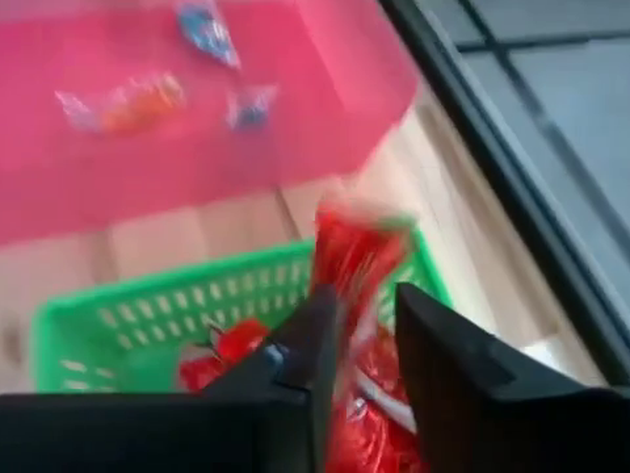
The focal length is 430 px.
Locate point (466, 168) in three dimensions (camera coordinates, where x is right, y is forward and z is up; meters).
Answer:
(0.102, 0.283, 0.046)

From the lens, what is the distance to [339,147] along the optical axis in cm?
23.1

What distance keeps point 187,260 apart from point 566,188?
4.966ft

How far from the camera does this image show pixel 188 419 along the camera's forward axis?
3.5cm

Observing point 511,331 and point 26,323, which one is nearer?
point 26,323

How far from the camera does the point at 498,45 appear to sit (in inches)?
67.48

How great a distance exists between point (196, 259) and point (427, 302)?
161 mm

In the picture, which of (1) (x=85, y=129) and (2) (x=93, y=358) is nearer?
(2) (x=93, y=358)

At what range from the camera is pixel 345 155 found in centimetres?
24.1

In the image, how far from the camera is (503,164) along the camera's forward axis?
267 mm

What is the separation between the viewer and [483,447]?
0.059m

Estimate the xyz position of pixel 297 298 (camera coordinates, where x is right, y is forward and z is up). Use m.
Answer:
(-0.008, 0.205, -0.030)

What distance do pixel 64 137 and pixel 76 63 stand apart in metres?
0.060

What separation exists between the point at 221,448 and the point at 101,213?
0.680ft

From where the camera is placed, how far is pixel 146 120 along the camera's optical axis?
0.263 meters

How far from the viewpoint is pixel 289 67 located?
30.1 cm

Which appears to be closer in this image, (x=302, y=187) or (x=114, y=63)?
(x=302, y=187)
